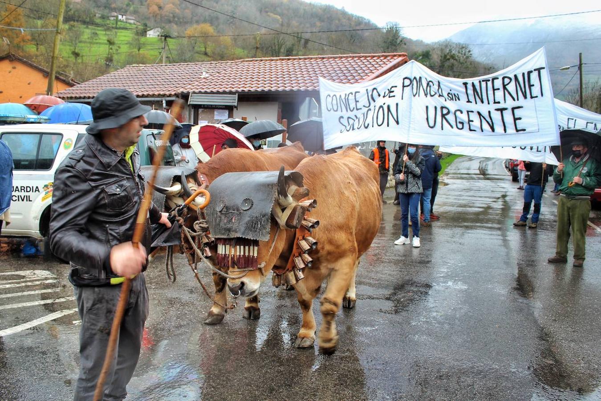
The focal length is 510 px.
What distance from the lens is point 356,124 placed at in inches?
324

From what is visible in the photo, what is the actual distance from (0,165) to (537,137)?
21.7 ft

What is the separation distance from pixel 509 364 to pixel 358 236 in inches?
75.3

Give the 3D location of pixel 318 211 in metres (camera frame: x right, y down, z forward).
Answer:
(0.16, 0.10, 4.52)

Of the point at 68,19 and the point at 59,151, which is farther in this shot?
the point at 68,19

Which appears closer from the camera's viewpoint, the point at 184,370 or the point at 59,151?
the point at 184,370

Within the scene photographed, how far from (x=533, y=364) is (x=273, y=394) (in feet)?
7.71

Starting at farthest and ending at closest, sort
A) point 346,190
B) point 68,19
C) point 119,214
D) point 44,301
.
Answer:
1. point 68,19
2. point 44,301
3. point 346,190
4. point 119,214

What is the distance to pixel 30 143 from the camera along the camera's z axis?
803cm

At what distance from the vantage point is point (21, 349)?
4.52 meters

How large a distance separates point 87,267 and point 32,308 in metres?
3.77

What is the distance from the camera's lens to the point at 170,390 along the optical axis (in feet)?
12.7

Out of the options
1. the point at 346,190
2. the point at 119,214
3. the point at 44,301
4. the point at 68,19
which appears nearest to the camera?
the point at 119,214

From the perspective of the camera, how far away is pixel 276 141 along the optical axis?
683 inches

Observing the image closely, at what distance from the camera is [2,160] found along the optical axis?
5.73 metres

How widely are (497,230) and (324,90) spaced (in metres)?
5.52

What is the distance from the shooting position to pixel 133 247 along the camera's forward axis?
2496 mm

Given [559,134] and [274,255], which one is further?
[559,134]

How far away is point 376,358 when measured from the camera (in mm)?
4559

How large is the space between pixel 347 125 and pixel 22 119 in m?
7.10

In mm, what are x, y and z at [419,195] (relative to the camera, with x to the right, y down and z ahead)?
(2193, -86, 9344)

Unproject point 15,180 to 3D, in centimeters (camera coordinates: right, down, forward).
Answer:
(-443, -31, 790)

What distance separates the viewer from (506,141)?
6.93 metres
